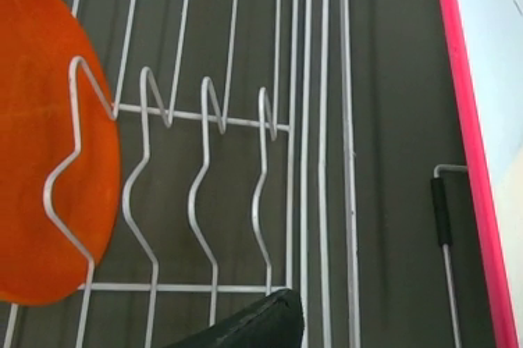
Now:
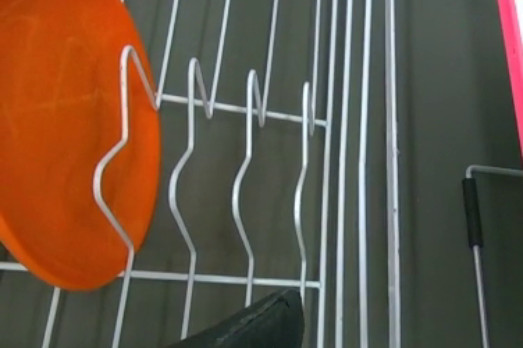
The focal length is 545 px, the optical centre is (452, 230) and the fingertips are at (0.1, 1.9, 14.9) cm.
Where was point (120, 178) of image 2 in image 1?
[76, 191]
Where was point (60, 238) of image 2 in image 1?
[16, 254]
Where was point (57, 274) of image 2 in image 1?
[14, 291]
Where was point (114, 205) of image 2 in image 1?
[70, 218]
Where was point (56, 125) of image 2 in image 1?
[4, 140]
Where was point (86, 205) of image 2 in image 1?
[42, 219]
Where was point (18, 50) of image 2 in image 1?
out of view
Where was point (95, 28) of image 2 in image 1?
[43, 41]
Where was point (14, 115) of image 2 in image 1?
out of view
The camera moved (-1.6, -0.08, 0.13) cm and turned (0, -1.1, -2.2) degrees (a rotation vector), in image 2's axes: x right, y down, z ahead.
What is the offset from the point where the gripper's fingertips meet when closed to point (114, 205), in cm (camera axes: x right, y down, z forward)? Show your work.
Same point in image 1: (70, 218)
Lens distortion: small
Corrected for the turn = (70, 218) rotated by (0, 1.1, 2.2) degrees = (86, 204)
Disparity in x = 86 − 114 = -28 px
Pixels from centre = 86 − 452 = -366 px
Depth = (focal length × move right − pixels from centre × move ahead) / disparity = (545 × (-1.6) − (-366) × 0.13) / (-28) = (-872 − (-47.58)) / (-28) = -824.42 / (-28) = 29.4 cm
Right of the camera ≈ -18.4 cm
Down from the camera ≈ -1.4 cm
From the fingertips = (right, down, depth) − fingertips = (-18.4, -1.4, 29.4) − (0.1, 1.9, 14.9) = (-18.5, -3.3, 14.5) cm
Would closing now pinch that exact spot? no
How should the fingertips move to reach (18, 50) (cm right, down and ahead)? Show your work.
Same point in image 1: out of view, so can't triangulate
Depth by eye ≈ 22.5 cm
Right of the camera ≈ -18.2 cm
Down from the camera ≈ -7.5 cm
From the fingertips = (right, down, depth) − fingertips = (-18.2, -7.5, 22.5) − (0.1, 1.9, 14.9) = (-18.3, -9.4, 7.6) cm
Would closing now pinch that exact spot? no
